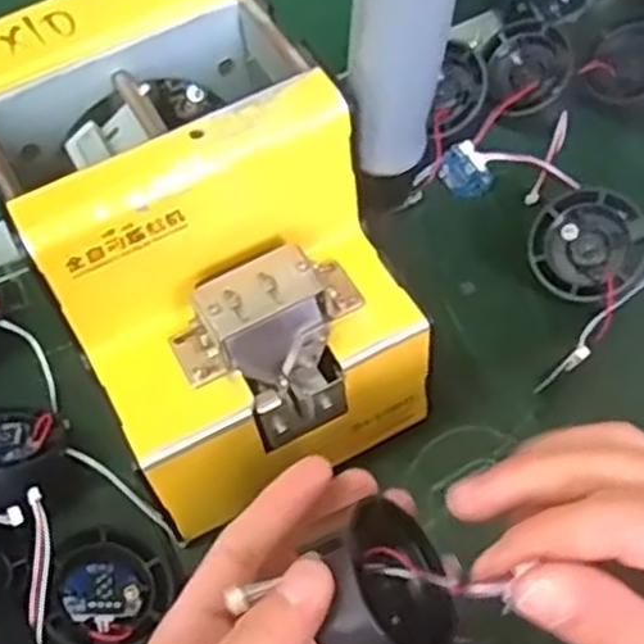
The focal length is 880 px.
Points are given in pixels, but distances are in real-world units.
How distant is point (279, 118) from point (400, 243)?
164mm

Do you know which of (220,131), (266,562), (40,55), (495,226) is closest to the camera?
(266,562)

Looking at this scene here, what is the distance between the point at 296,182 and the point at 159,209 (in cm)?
5.5

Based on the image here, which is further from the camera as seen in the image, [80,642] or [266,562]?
[80,642]

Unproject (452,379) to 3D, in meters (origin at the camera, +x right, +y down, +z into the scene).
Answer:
(0.061, 0.027, 0.411)

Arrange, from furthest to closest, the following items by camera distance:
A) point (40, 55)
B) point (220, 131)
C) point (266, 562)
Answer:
point (40, 55)
point (220, 131)
point (266, 562)

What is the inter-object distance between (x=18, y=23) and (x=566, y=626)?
0.977 feet

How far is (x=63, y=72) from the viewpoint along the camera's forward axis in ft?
1.141

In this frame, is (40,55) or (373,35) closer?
(373,35)

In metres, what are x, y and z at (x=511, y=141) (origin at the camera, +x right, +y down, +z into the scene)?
(0.105, -0.099, 0.499)

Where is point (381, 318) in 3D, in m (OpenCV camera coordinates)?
(0.023, -0.001, 0.338)

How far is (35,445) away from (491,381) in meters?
0.208

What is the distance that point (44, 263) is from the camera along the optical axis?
296 mm

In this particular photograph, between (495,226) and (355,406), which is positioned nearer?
(355,406)

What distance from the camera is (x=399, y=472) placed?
0.381 metres

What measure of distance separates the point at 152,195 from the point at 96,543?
0.142 metres

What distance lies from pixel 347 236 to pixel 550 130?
19.0 centimetres

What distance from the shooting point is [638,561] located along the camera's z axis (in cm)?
23.8

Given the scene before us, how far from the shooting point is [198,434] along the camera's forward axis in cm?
31.9

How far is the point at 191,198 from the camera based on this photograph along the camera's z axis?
1.014ft

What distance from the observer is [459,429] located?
39.4 centimetres

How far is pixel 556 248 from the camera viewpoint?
0.423 meters

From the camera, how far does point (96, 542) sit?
1.134 ft
